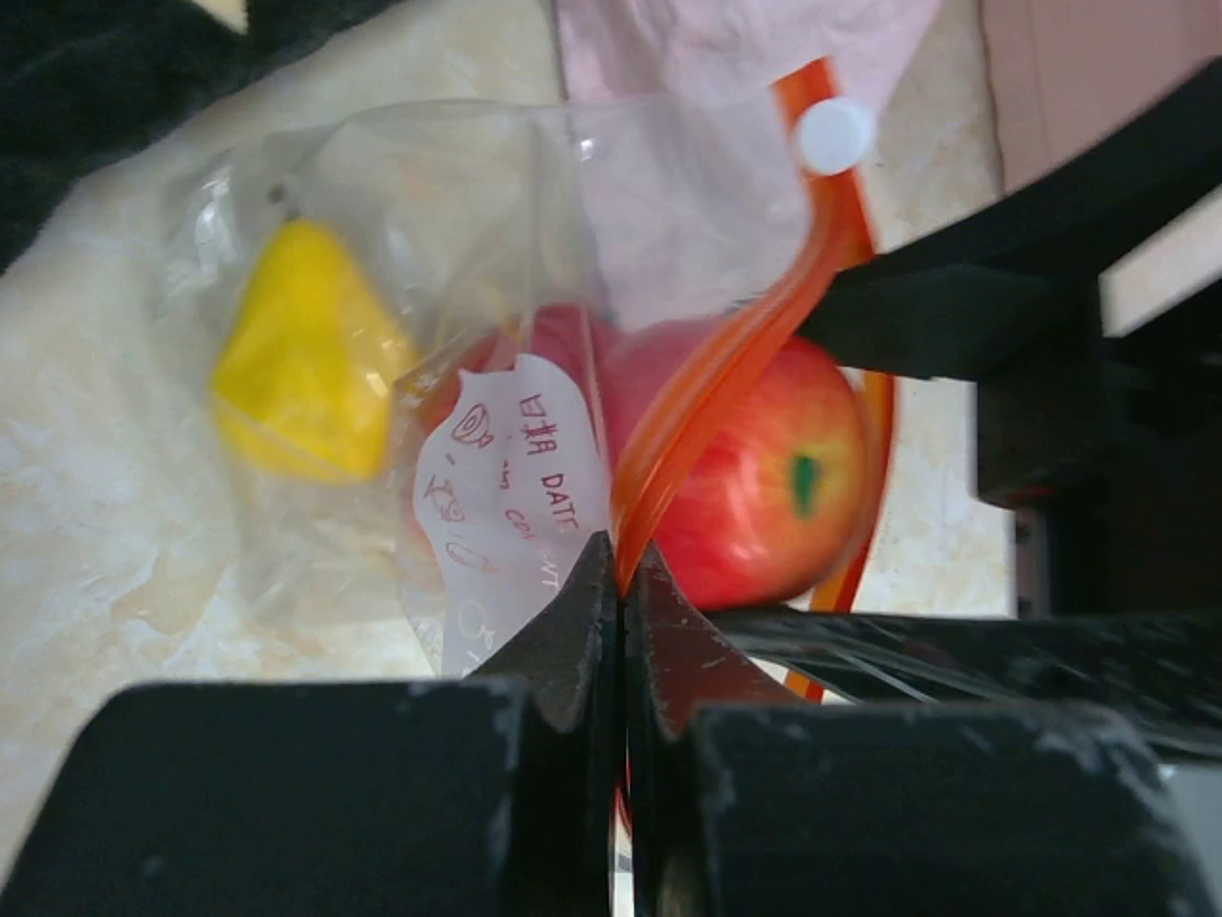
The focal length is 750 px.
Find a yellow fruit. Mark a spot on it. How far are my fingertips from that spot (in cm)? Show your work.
Where the fingertips would meet: at (625, 556), depth ≈ 14.9 cm
Yellow fruit: at (306, 373), depth ≈ 27.3 cm
Forward = object depth − fingertip depth = 27.3 − 14.9 = 12.4 cm
Right of the fingertips ≈ -11.6 cm
Down from the fingertips ≈ -5.1 cm
Total distance = √(forward² + right² + down²) = √(12.4² + (-11.6)² + (-5.1)²) = 17.7 cm
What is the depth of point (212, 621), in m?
0.297
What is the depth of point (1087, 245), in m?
0.163
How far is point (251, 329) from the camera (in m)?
0.275
